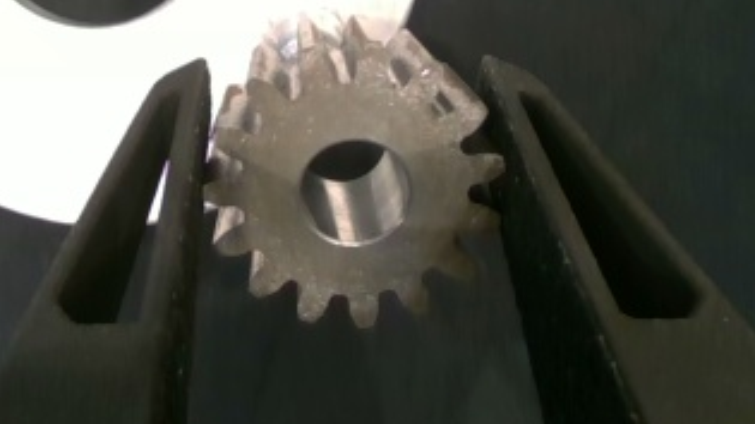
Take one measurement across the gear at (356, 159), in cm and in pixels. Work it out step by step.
Physical span ≈ 3.6 cm
Endpoints: (339, 295), (372, 41)
Span in the image = √((372 - 339)² + (295 - 41)²) = 256 px
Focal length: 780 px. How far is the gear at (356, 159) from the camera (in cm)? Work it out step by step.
Depth = focal length × physical span / span in the image = 780 × 3.6 / 256 = 11.0 cm
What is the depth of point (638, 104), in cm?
17.1
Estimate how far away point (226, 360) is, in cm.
19.0
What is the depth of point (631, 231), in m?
0.087
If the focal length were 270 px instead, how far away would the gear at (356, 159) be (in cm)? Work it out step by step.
Depth = focal length × physical span / span in the image = 270 × 3.6 / 256 = 3.8 cm
